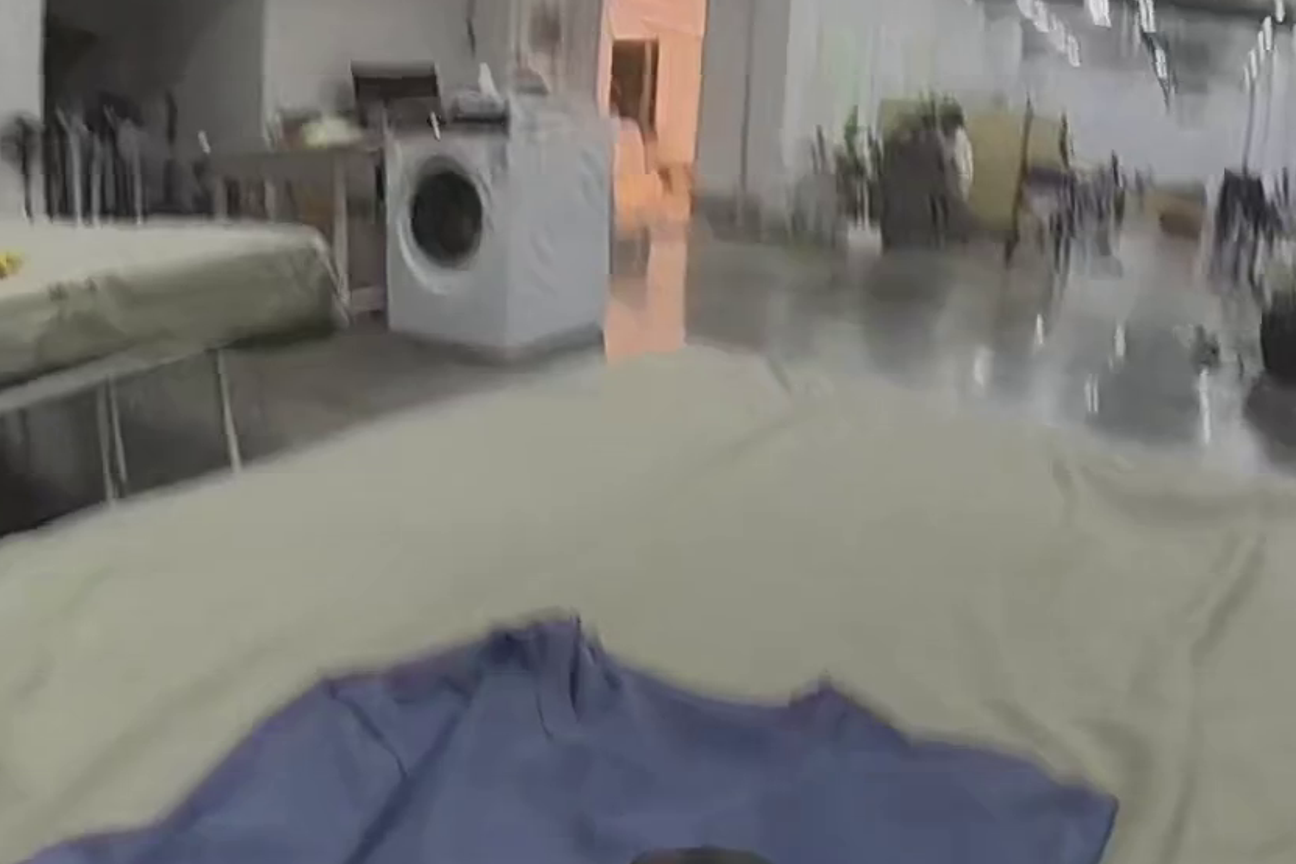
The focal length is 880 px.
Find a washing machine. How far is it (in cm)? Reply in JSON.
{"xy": [499, 212], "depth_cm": 264.9}
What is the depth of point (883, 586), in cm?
61.0
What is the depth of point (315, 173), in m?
2.988
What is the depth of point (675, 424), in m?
0.926
